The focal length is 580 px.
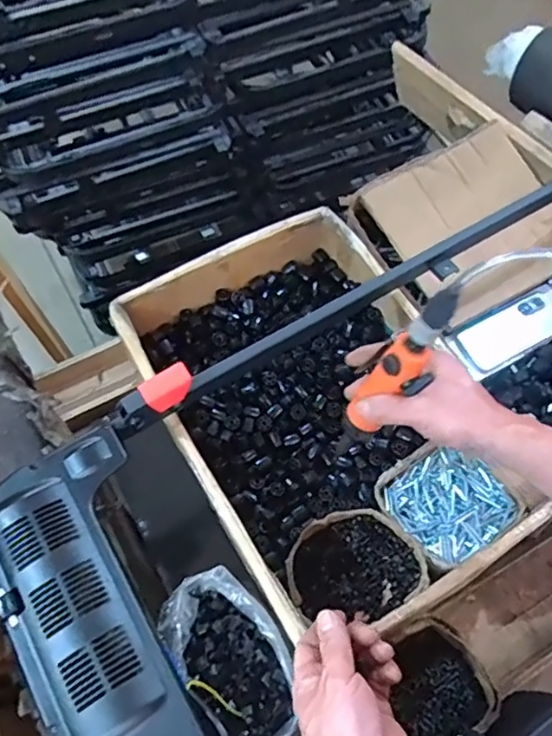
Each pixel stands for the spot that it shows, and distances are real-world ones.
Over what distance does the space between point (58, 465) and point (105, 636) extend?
183mm

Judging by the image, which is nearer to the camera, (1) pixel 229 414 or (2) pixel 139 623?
(2) pixel 139 623

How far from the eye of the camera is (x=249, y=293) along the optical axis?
0.881 meters

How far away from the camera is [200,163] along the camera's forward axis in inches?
57.56

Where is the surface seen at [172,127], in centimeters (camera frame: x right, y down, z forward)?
(-22.2, -52.2, 130.9)

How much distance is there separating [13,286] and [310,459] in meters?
0.861

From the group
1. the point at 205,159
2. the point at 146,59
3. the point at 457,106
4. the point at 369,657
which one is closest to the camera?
the point at 369,657

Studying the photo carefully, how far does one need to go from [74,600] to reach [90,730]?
110mm

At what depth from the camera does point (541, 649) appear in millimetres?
739

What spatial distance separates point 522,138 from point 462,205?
0.154 meters

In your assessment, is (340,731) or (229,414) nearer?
(340,731)

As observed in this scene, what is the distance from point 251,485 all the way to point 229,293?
0.286m

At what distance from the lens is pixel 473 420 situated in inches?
19.48

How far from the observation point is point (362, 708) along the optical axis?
1.429ft

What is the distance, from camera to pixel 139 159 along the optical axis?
52.10 inches

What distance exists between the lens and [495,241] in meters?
0.884

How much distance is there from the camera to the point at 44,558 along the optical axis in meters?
0.562

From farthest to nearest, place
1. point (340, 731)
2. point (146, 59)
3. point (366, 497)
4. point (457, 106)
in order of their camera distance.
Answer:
point (146, 59)
point (457, 106)
point (366, 497)
point (340, 731)

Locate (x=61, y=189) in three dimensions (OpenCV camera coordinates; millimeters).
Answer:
(-457, -380, 1294)

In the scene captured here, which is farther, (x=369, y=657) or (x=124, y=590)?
(x=124, y=590)

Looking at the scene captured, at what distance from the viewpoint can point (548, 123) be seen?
1015 millimetres

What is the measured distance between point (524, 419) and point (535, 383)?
327mm

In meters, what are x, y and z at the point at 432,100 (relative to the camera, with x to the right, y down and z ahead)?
(0.288, -0.488, 1.068)
